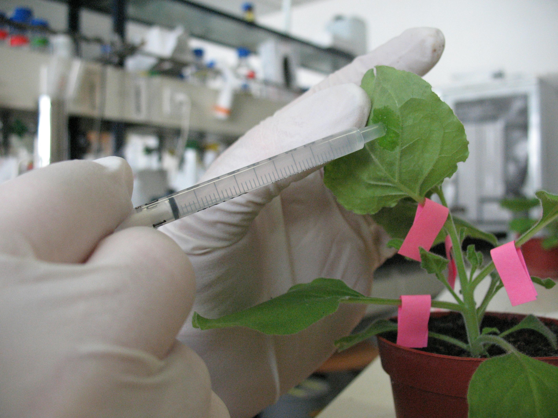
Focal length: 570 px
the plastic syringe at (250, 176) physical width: 0.7 cm
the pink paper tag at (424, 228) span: 1.9 cm
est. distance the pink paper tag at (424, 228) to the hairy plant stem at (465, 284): 2.2 cm
